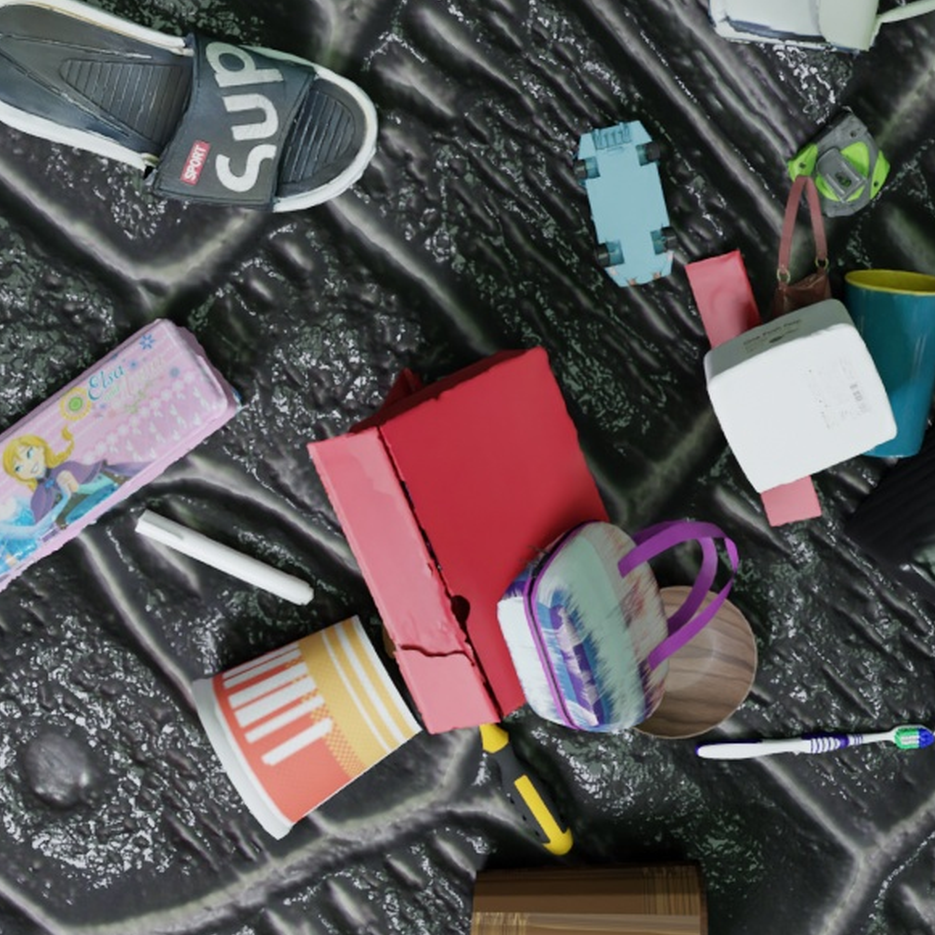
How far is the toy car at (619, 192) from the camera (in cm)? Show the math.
Edge pixels: (606, 127), (648, 283)
Actual span across the line of sight ≈ 11.1 cm
Apparent span = √((648 − 606)² + (283 − 127)²) = 162 px
Focal length ≈ 1480 px
Distance = focal length × actual span ÷ apparent span = 1480 × 11.1 ÷ 162 = 101.4 cm
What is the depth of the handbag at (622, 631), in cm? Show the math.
Edge pixels: (498, 602), (726, 602)
Actual span across the line of sight ≈ 14.8 cm
Apparent span = 726 − 498 = 228 px
Distance = focal length × actual span ÷ apparent span = 1480 × 14.8 ÷ 228 = 96.1 cm
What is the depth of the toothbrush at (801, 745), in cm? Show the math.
Edge pixels: (696, 751), (934, 736)
Actual span across the line of sight ≈ 18.5 cm
Apparent span = √((934 − 696)² + (751 − 736)²) = 238 px
Distance = focal length × actual span ÷ apparent span = 1480 × 18.5 ÷ 238 = 115.0 cm
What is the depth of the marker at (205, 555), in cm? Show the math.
Edge pixels: (137, 519), (288, 588)
Actual span across the line of sight ≈ 11.8 cm
Apparent span = √((288 − 137)² + (588 − 519)²) = 166 px
Distance = focal length × actual span ÷ apparent span = 1480 × 11.8 ÷ 166 = 105.2 cm
